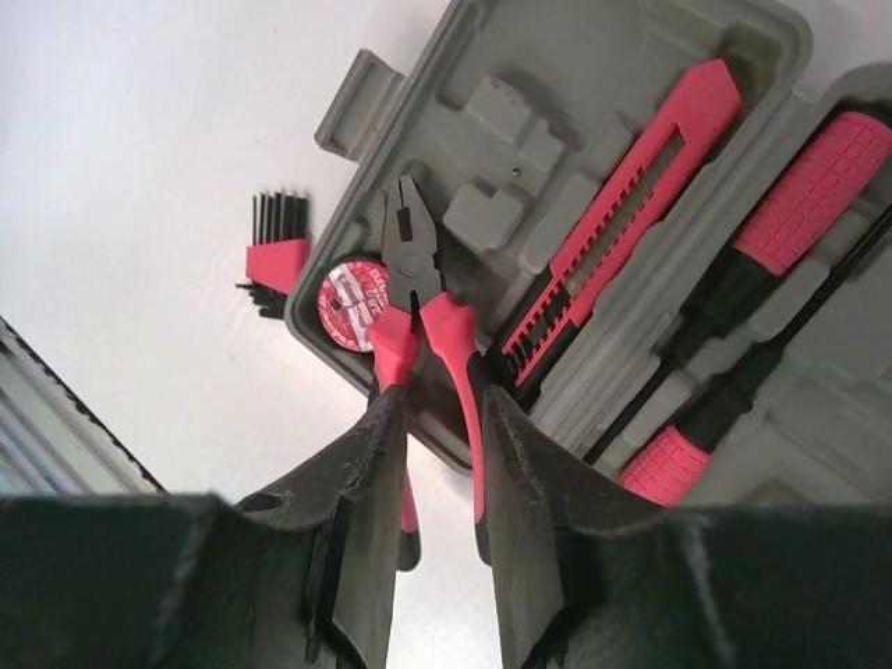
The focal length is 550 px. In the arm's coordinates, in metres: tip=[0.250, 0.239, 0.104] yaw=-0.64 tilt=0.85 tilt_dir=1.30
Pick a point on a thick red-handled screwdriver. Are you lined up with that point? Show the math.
Thick red-handled screwdriver: at (838, 163)
Spot straight below the gripper: (515, 356)
Offset right in the image: about 0.104 m
Offset up in the image: about 0.068 m
Image right, in the arm's axes = (cos(yaw), sin(yaw)) = (cos(-0.64), sin(-0.64)) = (0.802, -0.597)
Image up, in the arm's axes = (-sin(yaw), cos(yaw)) = (0.597, 0.802)
Move = offset right * image right + offset up * image up = 0.104 * (0.802, -0.597) + 0.068 * (0.597, 0.802) = (0.124, -0.008) m
Goal = tip + move = (0.250, 0.239) + (0.124, -0.008) = (0.374, 0.231) m
Distance to move = sqrt(0.124^2 + (-0.008)^2) = 0.124 m
Lined up (within 0.02 m)? 0.124 >= 0.02, so no
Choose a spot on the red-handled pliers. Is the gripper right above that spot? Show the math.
Red-handled pliers: at (420, 298)
Spot straight below the gripper: (515, 356)
Offset right in the image: about -0.037 m
Offset up in the image: about 0.023 m
Image right, in the arm's axes = (cos(yaw), sin(yaw)) = (cos(-0.64), sin(-0.64)) = (0.802, -0.597)
Image up, in the arm's axes = (-sin(yaw), cos(yaw)) = (0.597, 0.802)
Move = offset right * image right + offset up * image up = -0.037 * (0.802, -0.597) + 0.023 * (0.597, 0.802) = (-0.016, 0.041) m
Goal = tip + move = (0.250, 0.239) + (-0.016, 0.041) = (0.234, 0.280) m
Distance to move = sqrt((-0.016)^2 + 0.041^2) = 0.044 m
Lined up (within 0.02 m)? 0.044 >= 0.02, so no
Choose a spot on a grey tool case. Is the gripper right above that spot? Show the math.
Grey tool case: at (527, 96)
Spot straight below the gripper: (515, 356)
Offset right in the image: about 0.000 m
Offset up in the image: about 0.104 m
Image right, in the arm's axes = (cos(yaw), sin(yaw)) = (cos(-0.64), sin(-0.64)) = (0.802, -0.597)
Image up, in the arm's axes = (-sin(yaw), cos(yaw)) = (0.597, 0.802)
Move = offset right * image right + offset up * image up = 0.000 * (0.802, -0.597) + 0.104 * (0.597, 0.802) = (0.062, 0.083) m
Goal = tip + move = (0.250, 0.239) + (0.062, 0.083) = (0.312, 0.322) m
Distance to move = sqrt(0.062^2 + 0.083^2) = 0.104 m
Lined up (within 0.02 m)? 0.104 >= 0.02, so no
